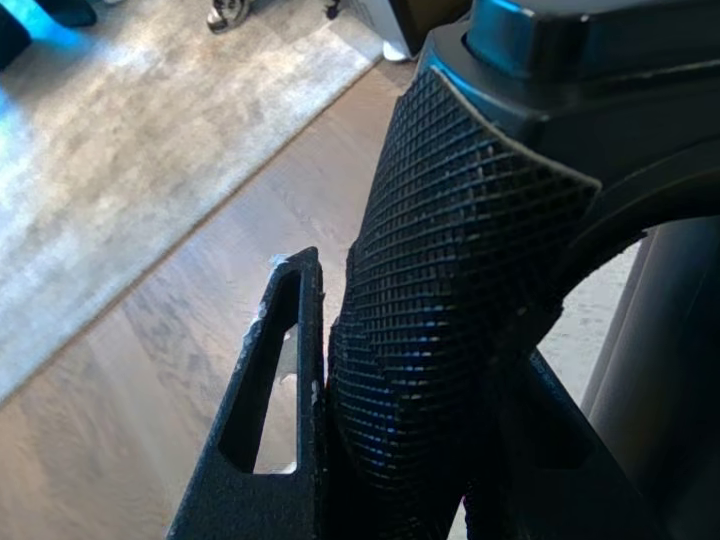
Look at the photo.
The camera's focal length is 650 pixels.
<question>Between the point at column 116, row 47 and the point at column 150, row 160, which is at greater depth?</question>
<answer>the point at column 116, row 47</answer>
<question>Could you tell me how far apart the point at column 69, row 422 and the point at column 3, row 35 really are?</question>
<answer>1.74 metres</answer>
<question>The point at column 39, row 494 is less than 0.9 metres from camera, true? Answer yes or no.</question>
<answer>no</answer>
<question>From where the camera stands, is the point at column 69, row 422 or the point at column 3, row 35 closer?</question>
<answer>the point at column 69, row 422</answer>
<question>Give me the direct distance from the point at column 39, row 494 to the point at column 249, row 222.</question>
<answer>0.88 metres</answer>
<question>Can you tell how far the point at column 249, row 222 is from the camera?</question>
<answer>1.69 metres</answer>
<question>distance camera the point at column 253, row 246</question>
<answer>1.65 metres</answer>
